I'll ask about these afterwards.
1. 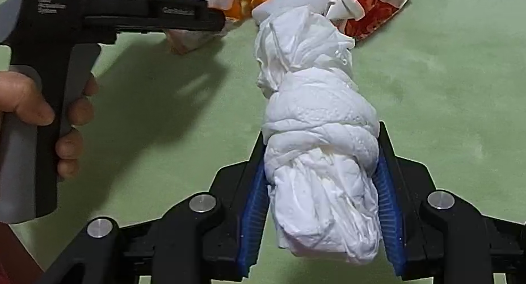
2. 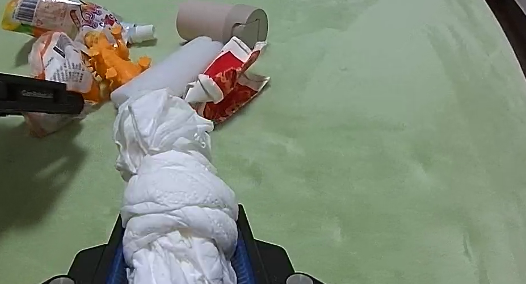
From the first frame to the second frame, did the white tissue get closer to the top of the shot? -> No
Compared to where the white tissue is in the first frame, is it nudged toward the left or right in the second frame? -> Left
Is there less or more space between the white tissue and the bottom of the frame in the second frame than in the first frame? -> Less
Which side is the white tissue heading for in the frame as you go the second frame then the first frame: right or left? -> Right
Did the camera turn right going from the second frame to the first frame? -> No
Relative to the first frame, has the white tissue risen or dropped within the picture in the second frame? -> Dropped
